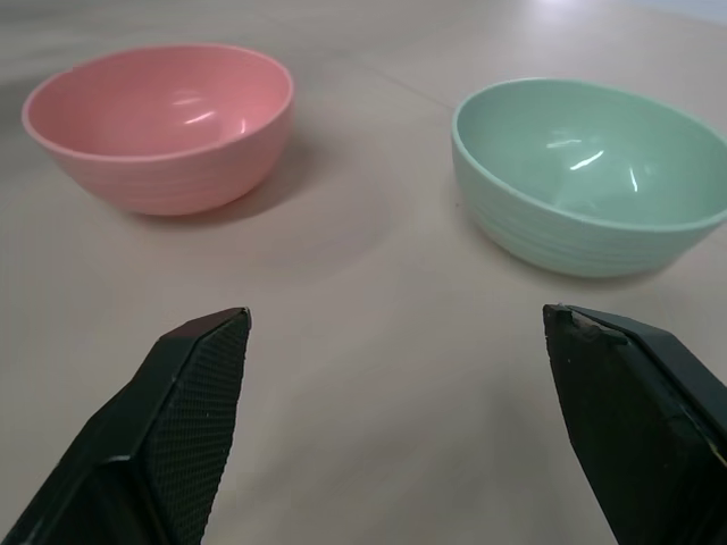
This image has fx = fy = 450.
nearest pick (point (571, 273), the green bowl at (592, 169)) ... Point (571, 273).
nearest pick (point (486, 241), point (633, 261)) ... Point (633, 261).
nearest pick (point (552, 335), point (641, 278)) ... Point (552, 335).
